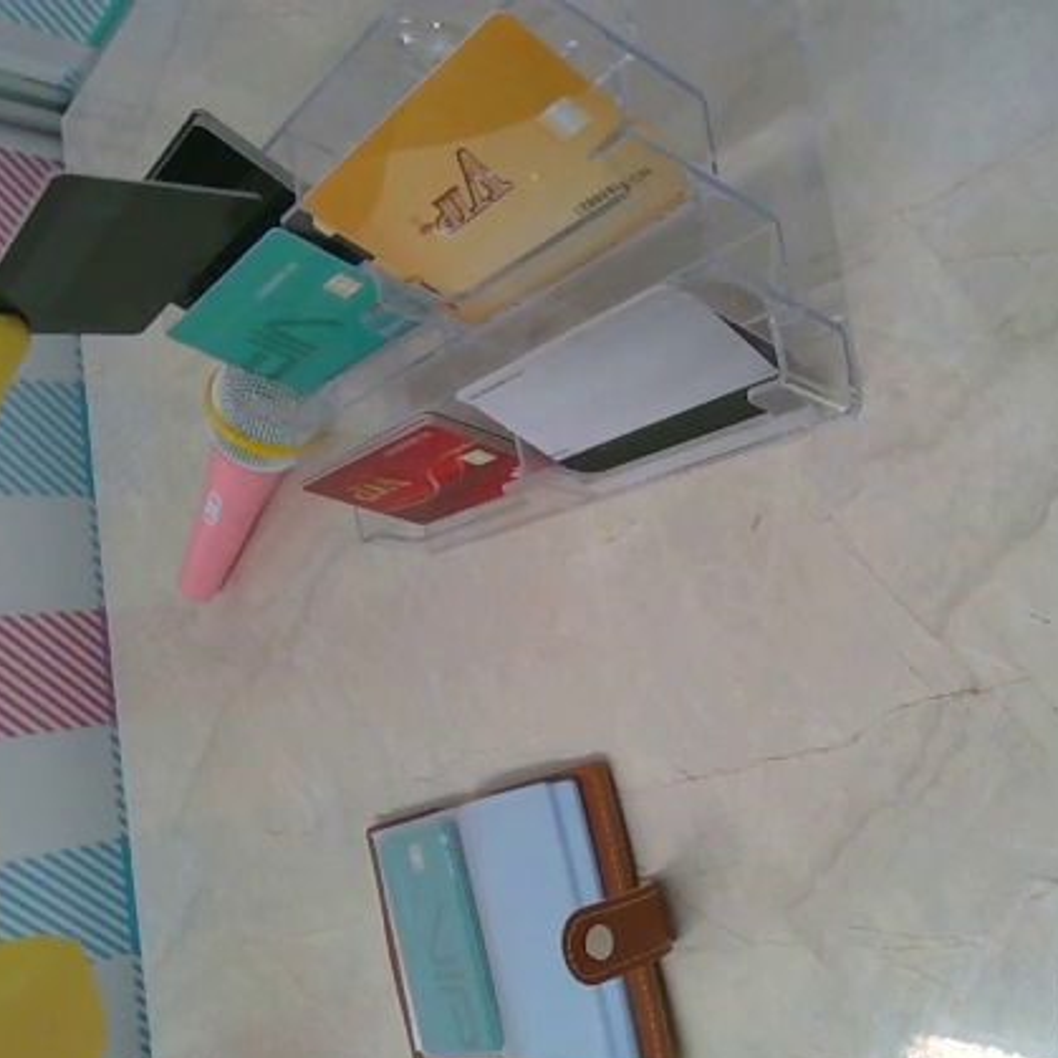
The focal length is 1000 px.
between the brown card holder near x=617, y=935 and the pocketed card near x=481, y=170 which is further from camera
the brown card holder
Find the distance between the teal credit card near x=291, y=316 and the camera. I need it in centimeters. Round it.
32 cm
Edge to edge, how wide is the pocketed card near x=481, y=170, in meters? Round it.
0.06 m
